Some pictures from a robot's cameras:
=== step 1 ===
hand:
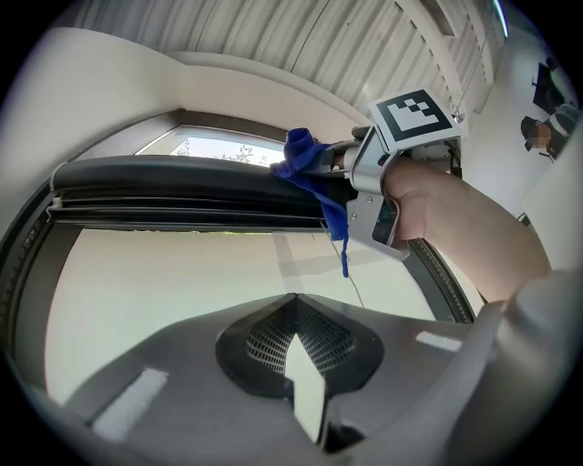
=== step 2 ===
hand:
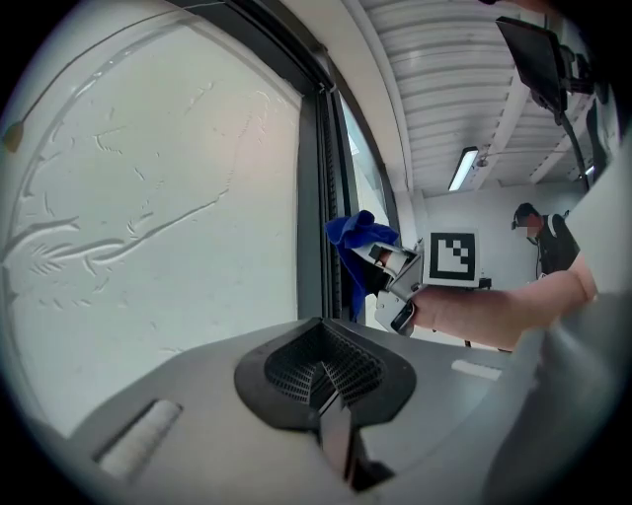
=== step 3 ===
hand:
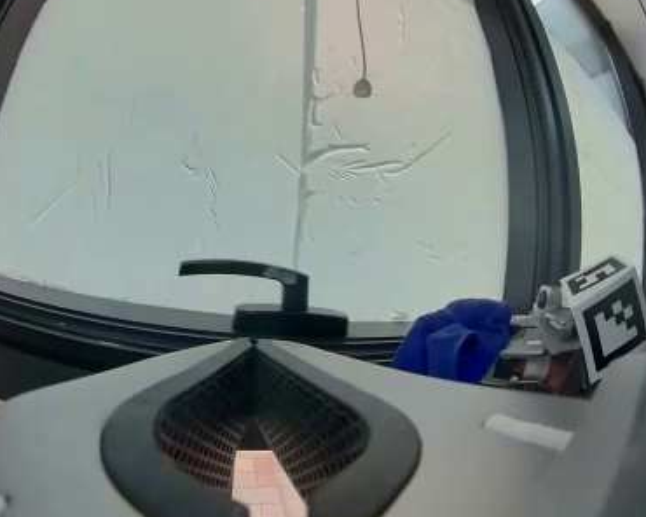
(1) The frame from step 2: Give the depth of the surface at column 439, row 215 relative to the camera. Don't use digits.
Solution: two hundred sixty-six centimetres
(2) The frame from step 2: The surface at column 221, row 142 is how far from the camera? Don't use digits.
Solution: seventeen centimetres
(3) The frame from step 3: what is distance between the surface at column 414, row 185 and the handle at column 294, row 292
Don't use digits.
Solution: twenty-three centimetres
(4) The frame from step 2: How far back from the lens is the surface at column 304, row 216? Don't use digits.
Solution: twenty-nine centimetres
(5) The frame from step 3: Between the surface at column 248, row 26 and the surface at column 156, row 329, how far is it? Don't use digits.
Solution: thirty-seven centimetres
